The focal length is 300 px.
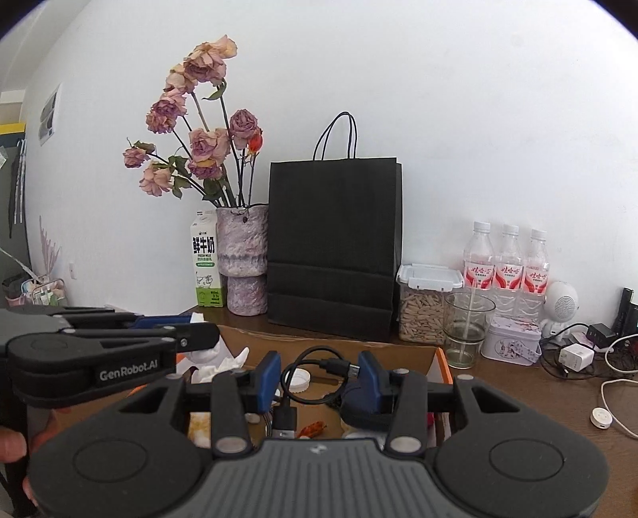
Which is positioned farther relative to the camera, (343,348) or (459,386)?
(343,348)

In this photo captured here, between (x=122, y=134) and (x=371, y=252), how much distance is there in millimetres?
1003

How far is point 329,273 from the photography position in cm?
54.4

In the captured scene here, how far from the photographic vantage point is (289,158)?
0.618 metres

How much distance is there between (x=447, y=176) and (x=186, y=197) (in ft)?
2.210

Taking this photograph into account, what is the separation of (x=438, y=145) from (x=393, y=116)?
10.9cm

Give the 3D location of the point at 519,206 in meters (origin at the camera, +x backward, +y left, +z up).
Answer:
(-0.475, -0.395, 0.161)

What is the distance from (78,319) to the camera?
0.139m

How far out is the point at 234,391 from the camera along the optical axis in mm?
79

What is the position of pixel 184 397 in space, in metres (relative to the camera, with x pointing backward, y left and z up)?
(-0.081, 0.042, -0.034)

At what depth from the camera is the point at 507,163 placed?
18.10 inches

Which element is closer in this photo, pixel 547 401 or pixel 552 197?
pixel 547 401

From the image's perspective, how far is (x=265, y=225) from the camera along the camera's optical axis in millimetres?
603

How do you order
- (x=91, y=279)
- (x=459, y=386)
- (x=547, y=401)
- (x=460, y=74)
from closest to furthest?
(x=459, y=386)
(x=547, y=401)
(x=460, y=74)
(x=91, y=279)

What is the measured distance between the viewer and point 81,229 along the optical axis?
1048mm

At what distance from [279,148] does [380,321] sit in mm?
440

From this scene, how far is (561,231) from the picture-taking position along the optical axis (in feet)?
1.476

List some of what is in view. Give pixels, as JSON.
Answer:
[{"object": "coiled black USB cable", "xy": [319, 375]}]
